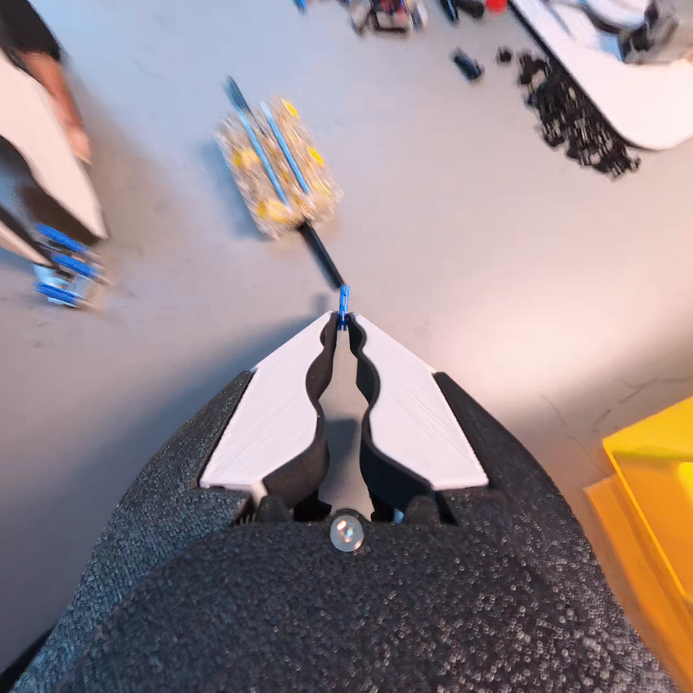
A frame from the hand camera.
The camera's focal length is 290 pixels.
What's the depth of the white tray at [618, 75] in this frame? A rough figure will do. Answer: 20 centimetres.
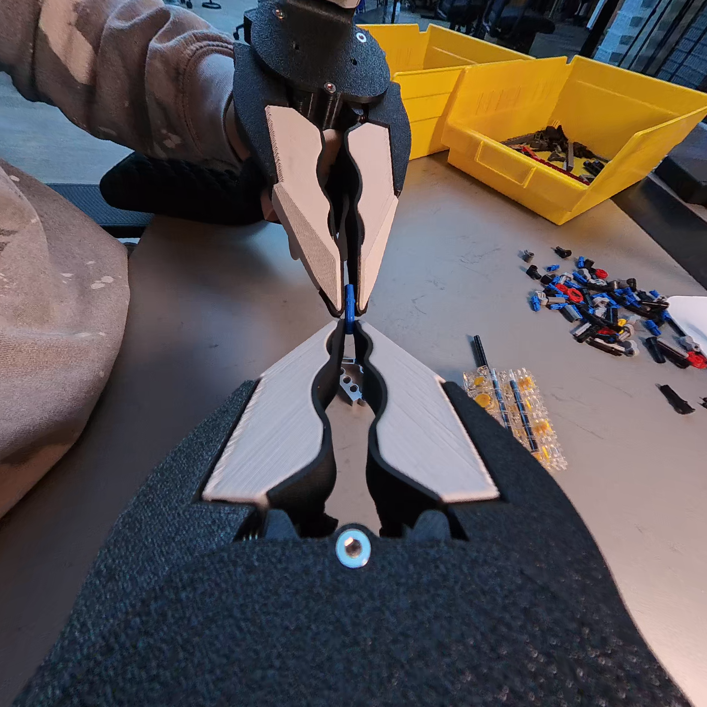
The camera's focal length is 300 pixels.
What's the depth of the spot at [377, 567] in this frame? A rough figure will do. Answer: 5 centimetres.
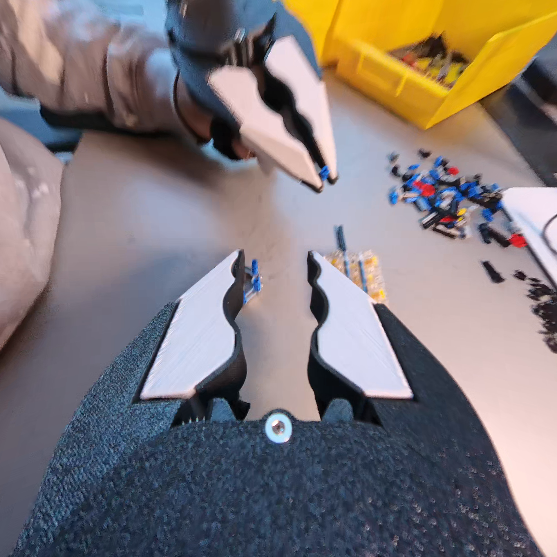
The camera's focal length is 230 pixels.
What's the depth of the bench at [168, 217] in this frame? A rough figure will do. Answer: 24 centimetres.
